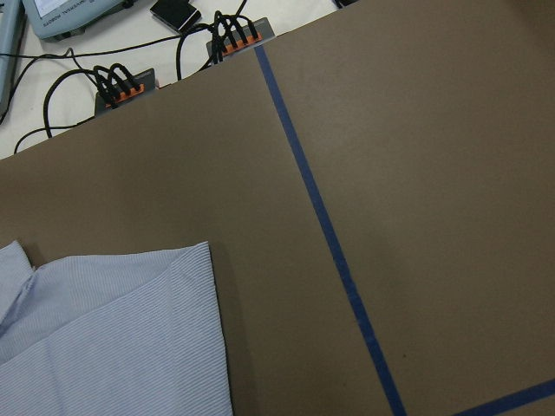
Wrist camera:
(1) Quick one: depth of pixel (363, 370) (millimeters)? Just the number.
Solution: 335
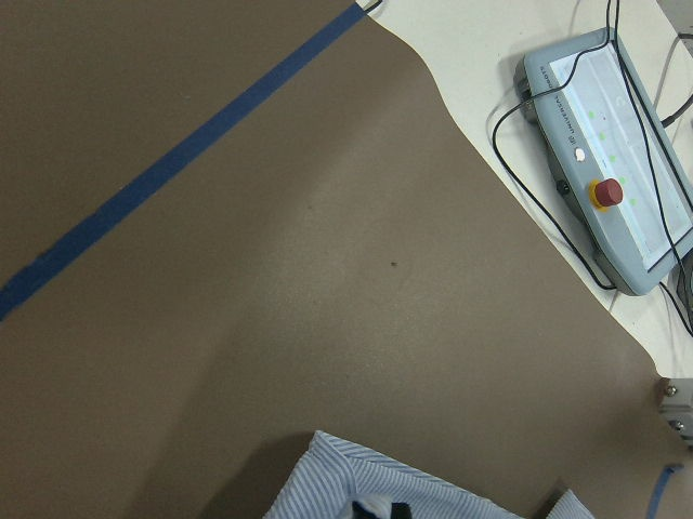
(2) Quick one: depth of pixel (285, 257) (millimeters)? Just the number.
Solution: 256
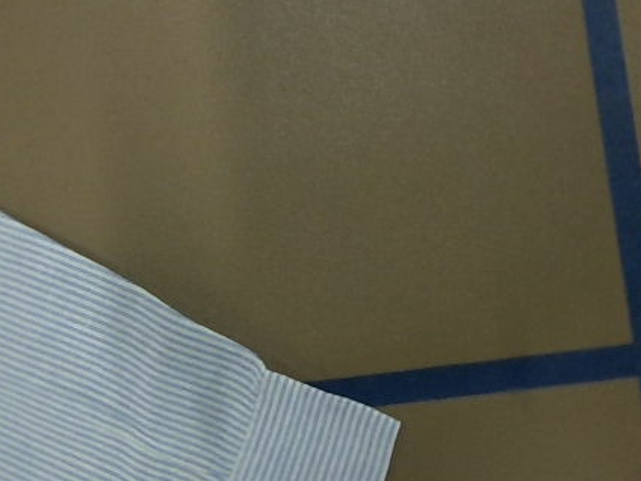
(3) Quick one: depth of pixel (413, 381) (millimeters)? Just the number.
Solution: 212
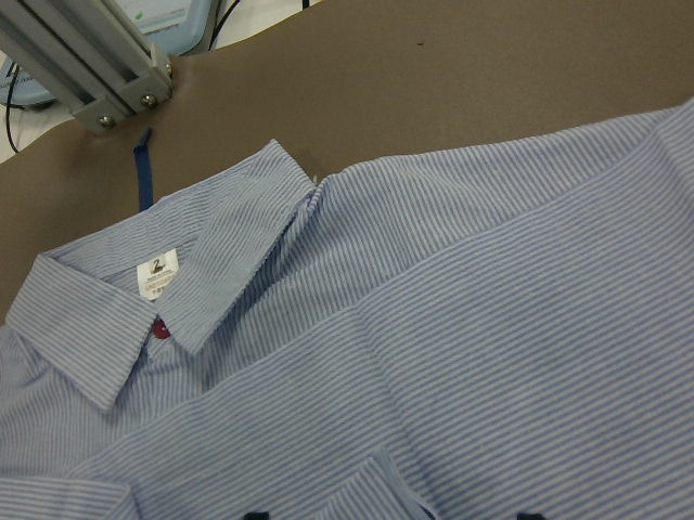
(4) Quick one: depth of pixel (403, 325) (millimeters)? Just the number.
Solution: 207
